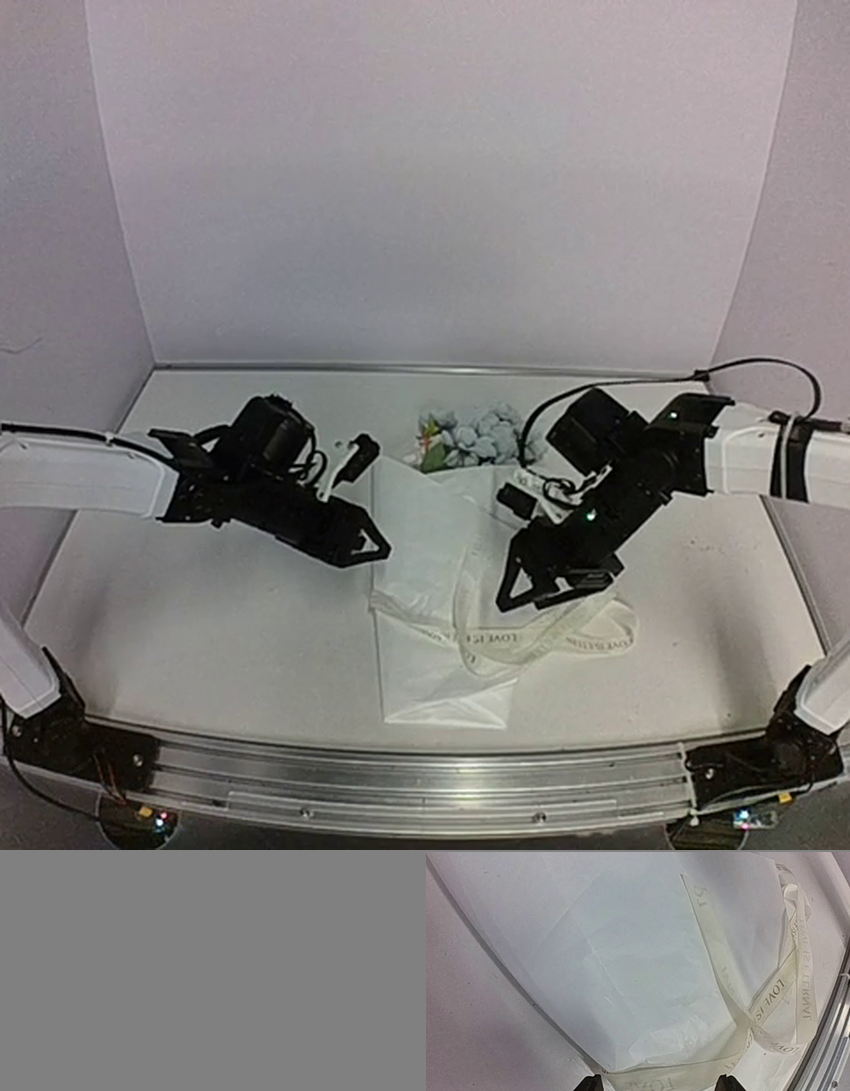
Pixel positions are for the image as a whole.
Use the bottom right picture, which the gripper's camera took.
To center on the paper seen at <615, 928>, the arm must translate left.
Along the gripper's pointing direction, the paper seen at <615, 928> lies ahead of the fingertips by 8cm.
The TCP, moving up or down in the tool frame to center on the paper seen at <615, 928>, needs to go 4cm up.
